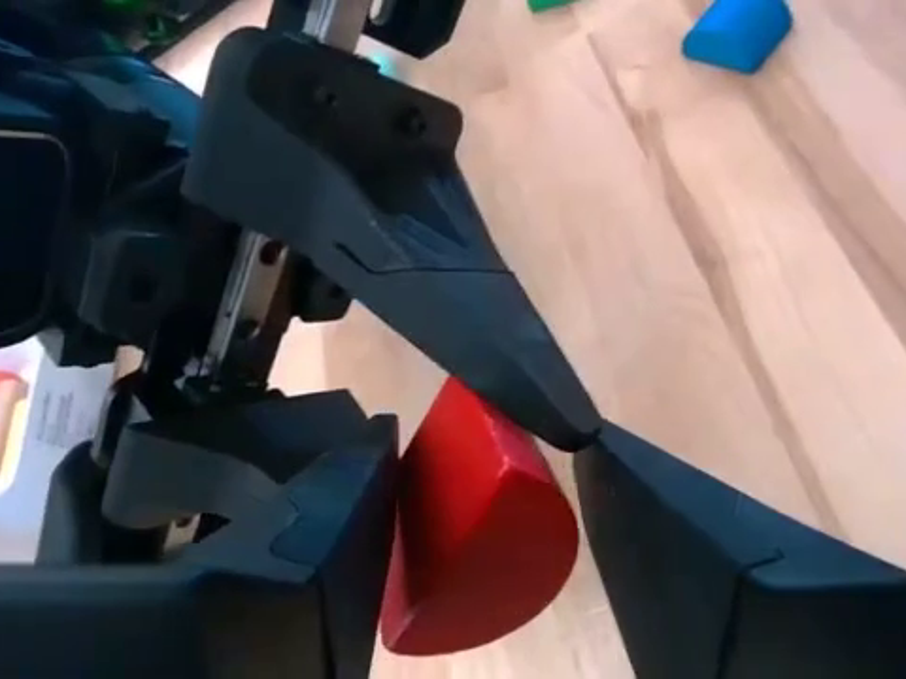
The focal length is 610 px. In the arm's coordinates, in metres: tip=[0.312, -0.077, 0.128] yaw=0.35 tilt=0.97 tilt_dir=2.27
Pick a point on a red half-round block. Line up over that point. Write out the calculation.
Red half-round block: pixel (487, 525)
Where the gripper would land: (487, 452)
Gap right in the image ≈ 0.008 m
Gap up in the image ≈ -0.019 m
Image right, in the arm's axes = (cos(yaw), sin(yaw)) = (cos(0.35), sin(0.35)) = (0.939, 0.343)
Image up, in the arm's axes = (-sin(yaw), cos(yaw)) = (-0.343, 0.939)
Move = gap right × image right + gap up × image up = 0.008 × (0.939, 0.343) + (-0.019) × (-0.343, 0.939) = (0.014, -0.015) m
Target = tip + move = (0.312, -0.077) + (0.014, -0.015) = (0.326, -0.092) m
Length of the move = √(0.014² + (-0.015)²) = 0.021 m
Lined up already (within 0.02 m)? 0.021 ≥ 0.02, so no
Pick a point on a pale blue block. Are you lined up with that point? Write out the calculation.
Pale blue block: pixel (738, 31)
Where the gripper would land: (487, 452)
Gap right in the image ≈ 0.087 m
Gap up in the image ≈ 0.216 m
Image right, in the arm's axes = (cos(yaw), sin(yaw)) = (cos(0.35), sin(0.35)) = (0.939, 0.343)
Image up, in the arm's axes = (-sin(yaw), cos(yaw)) = (-0.343, 0.939)
Move = gap right × image right + gap up × image up = 0.087 × (0.939, 0.343) + 0.216 × (-0.343, 0.939) = (0.008, 0.233) m
Target = tip + move = (0.312, -0.077) + (0.008, 0.233) = (0.320, 0.156) m
Length of the move = √(0.008² + 0.233²) = 0.233 m
Lined up (within 0.02 m)? 0.233 ≥ 0.02, so no
